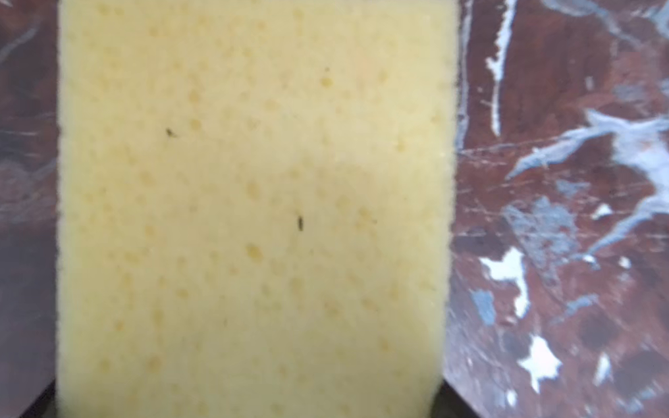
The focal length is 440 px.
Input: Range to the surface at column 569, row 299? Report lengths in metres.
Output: 0.130
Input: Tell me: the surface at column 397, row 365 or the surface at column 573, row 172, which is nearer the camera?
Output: surface at column 397, row 365
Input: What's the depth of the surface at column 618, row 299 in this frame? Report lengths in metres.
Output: 0.133
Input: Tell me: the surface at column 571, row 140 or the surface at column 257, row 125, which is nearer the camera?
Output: surface at column 257, row 125
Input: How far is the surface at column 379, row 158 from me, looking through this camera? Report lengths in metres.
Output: 0.082
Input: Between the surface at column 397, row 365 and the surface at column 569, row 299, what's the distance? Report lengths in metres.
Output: 0.063
